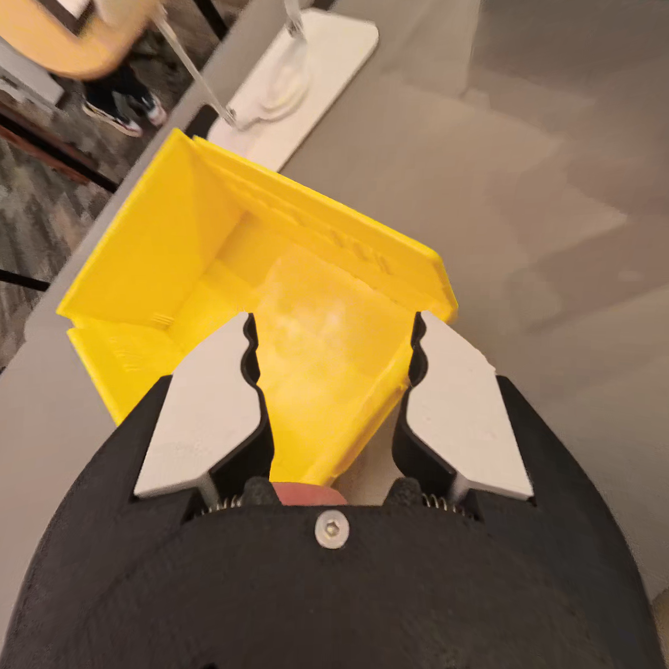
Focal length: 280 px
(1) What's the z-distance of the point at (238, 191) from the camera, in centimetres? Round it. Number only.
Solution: 28
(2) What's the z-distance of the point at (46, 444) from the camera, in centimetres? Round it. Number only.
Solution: 43
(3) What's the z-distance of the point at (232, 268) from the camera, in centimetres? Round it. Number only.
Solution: 33
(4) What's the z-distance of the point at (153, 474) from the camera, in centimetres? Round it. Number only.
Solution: 6
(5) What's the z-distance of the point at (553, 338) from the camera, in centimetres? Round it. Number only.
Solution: 20
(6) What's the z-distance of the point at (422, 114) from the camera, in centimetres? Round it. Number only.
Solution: 28
